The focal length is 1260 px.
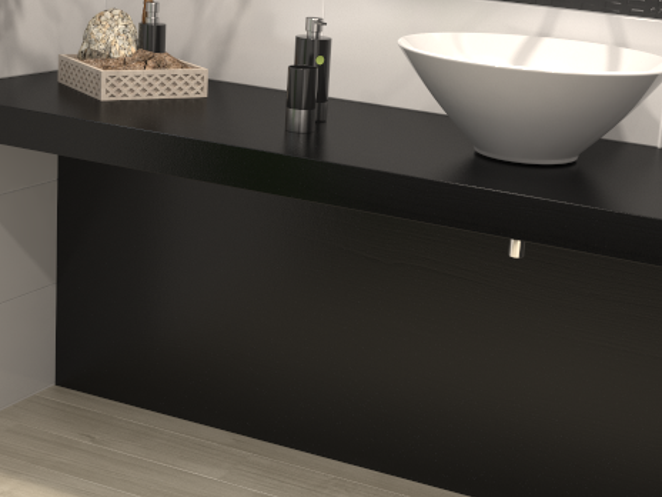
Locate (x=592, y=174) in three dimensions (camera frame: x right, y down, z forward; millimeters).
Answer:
(508, -142, 2422)

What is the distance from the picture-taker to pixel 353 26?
9.94 feet

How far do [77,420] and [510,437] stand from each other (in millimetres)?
1109

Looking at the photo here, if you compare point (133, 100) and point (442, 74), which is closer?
point (442, 74)

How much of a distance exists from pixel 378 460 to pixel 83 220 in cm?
98

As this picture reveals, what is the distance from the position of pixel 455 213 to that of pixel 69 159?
134 centimetres

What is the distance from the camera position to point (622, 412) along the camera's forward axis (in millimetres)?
2729

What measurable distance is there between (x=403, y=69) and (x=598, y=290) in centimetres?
72

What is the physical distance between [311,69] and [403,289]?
0.59 m

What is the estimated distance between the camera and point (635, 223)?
2.13m

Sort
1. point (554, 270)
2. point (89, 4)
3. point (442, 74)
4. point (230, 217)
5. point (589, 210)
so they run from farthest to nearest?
1. point (89, 4)
2. point (230, 217)
3. point (554, 270)
4. point (442, 74)
5. point (589, 210)

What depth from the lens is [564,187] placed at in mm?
2298

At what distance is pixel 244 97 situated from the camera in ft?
9.90

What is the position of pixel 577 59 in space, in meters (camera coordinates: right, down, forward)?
(0.54, -0.41, 2.72)

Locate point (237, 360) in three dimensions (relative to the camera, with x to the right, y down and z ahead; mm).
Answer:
(-228, 276, 3175)

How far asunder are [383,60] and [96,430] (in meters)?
1.15

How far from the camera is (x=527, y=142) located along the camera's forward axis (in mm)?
2407

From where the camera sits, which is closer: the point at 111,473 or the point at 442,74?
the point at 442,74

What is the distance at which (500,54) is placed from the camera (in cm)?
274

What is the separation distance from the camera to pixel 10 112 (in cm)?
272

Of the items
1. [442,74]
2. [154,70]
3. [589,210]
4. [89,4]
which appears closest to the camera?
[589,210]

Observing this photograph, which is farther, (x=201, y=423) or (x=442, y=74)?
(x=201, y=423)

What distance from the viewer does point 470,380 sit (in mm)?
2885
